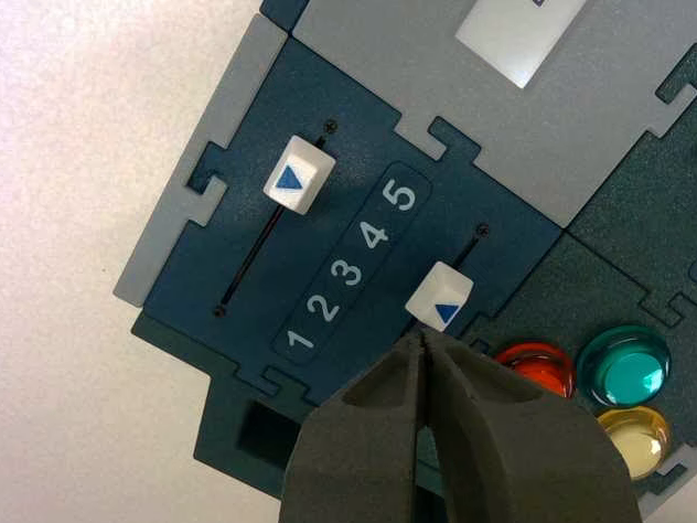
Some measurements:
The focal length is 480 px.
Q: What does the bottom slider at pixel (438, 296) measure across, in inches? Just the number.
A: 0.6
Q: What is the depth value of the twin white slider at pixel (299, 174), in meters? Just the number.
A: 0.128
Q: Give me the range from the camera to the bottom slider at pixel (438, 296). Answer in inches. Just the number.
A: 5.6
